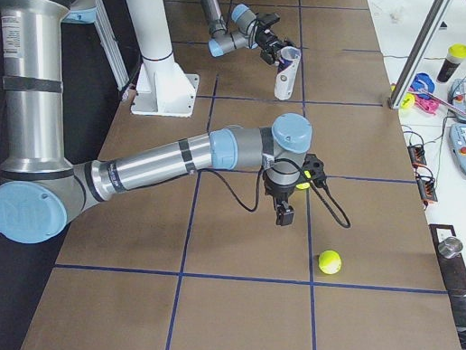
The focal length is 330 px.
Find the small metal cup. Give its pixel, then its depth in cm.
(449, 247), 108.1 cm
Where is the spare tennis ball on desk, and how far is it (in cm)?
(408, 99), 154.9 cm
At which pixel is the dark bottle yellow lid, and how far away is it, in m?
(456, 52), 1.563 m
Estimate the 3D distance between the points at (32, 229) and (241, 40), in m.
1.14
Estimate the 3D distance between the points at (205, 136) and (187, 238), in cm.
45.3
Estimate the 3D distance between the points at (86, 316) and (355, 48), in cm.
164.9
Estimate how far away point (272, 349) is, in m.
0.90
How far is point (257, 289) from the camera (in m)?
0.99
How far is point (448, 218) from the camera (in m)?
1.25
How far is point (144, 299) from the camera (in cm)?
97.8
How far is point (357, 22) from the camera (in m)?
1.84
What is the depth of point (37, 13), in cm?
53.5
